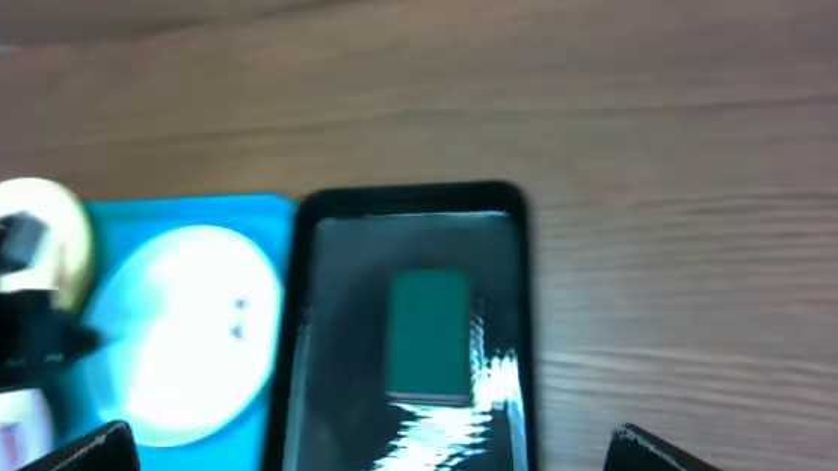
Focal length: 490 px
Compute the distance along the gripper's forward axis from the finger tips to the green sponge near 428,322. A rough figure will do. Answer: 23cm
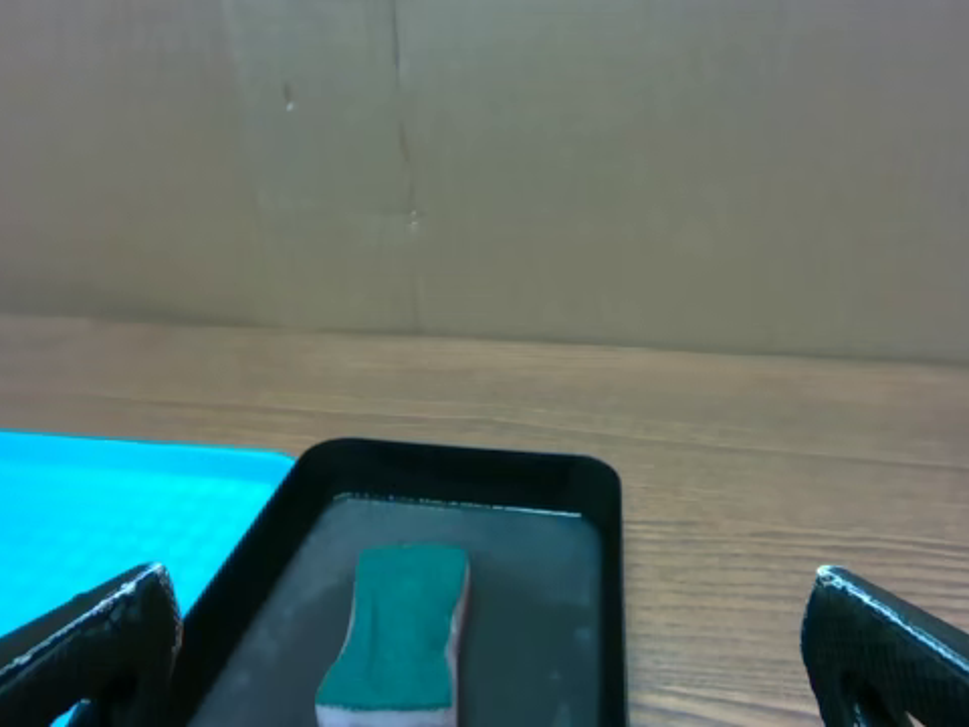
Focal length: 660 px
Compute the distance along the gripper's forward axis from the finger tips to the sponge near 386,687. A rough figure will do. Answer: 11cm
